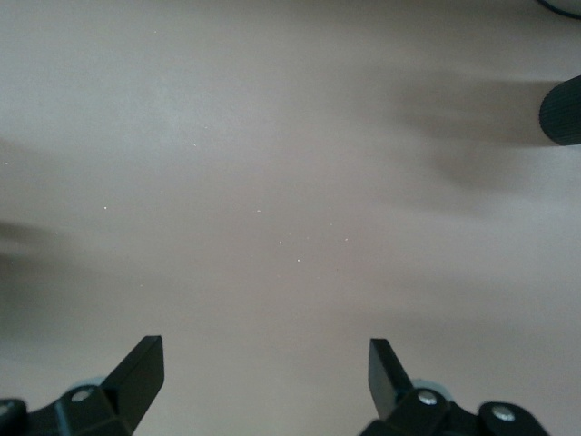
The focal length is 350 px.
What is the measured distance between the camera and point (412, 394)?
0.350ft

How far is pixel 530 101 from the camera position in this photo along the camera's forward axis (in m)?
0.531

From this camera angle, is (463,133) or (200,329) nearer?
(463,133)

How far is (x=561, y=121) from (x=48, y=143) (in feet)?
2.606

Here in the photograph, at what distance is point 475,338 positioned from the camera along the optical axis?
0.580 metres

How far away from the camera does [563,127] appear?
47.6 cm

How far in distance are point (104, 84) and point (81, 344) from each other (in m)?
0.463

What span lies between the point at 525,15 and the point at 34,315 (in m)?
0.955

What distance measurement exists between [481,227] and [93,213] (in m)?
0.650

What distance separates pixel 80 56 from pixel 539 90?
73.2cm

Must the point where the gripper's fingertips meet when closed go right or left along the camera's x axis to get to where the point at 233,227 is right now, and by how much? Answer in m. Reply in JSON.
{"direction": "left", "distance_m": 0.088}

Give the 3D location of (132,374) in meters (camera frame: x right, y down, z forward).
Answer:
(-0.056, 0.054, 0.121)

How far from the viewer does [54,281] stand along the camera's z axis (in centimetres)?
62.6

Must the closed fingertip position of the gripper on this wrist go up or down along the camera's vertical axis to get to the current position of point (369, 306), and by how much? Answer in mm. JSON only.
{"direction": "down", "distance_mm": 86}

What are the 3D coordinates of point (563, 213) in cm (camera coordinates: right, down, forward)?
(42.5, -0.9, 54.7)

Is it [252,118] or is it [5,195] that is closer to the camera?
[252,118]

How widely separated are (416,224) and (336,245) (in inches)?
5.23

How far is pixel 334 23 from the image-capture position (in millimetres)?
540

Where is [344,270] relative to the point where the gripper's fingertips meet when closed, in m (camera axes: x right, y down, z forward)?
(0.097, 0.025, 0.420)

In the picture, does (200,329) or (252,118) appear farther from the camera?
(200,329)

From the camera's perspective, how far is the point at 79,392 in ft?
0.353

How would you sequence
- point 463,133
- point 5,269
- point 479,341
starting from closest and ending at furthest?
1. point 463,133
2. point 479,341
3. point 5,269

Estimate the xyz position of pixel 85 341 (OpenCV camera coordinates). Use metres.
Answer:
(-0.378, 0.224, 0.635)

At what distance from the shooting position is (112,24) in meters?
0.565

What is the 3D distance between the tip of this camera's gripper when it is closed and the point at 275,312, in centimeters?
44.9

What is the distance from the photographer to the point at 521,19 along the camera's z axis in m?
0.519

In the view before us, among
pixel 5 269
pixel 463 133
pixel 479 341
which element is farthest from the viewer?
pixel 5 269
